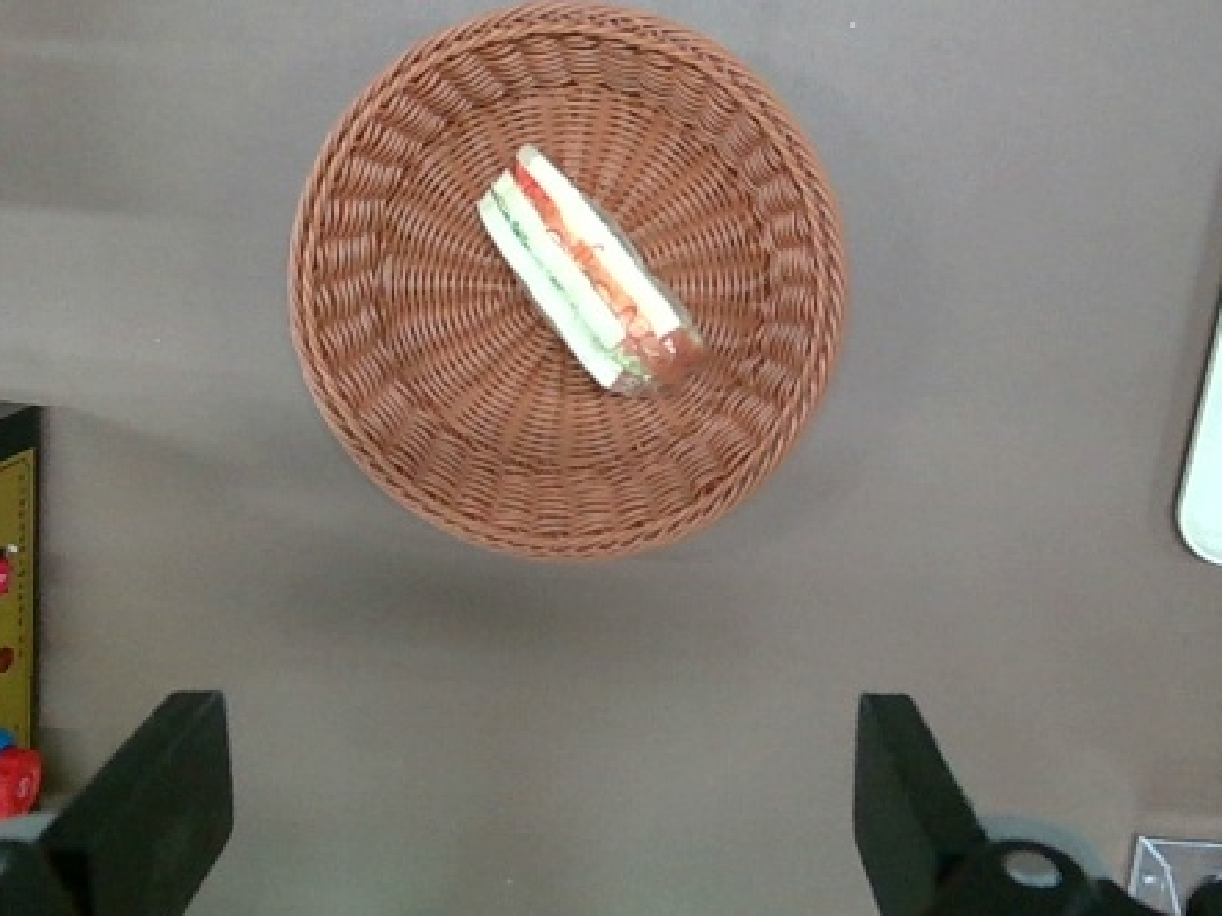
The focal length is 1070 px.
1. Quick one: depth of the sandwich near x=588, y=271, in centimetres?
51.4 cm.
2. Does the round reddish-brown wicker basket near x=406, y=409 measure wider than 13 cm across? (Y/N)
Y.
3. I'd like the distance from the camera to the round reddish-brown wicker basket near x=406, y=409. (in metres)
0.602 m.
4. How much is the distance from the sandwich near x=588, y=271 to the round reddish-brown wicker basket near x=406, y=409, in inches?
6.1 in.
